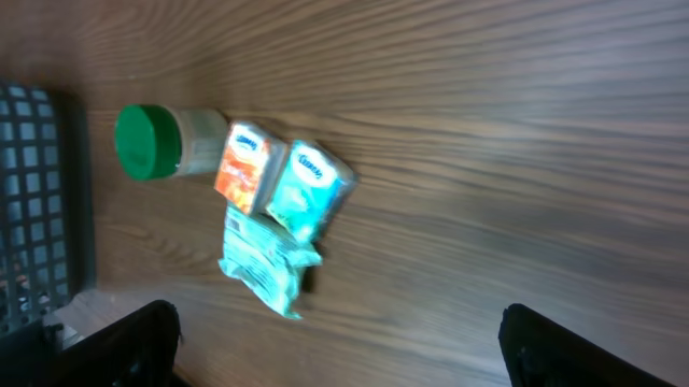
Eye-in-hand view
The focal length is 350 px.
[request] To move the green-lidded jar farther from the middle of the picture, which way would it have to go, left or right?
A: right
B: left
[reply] B
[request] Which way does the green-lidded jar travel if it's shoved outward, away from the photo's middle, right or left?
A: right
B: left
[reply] B
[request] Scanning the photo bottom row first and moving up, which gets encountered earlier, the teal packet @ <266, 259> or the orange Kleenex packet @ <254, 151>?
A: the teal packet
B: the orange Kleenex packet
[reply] A
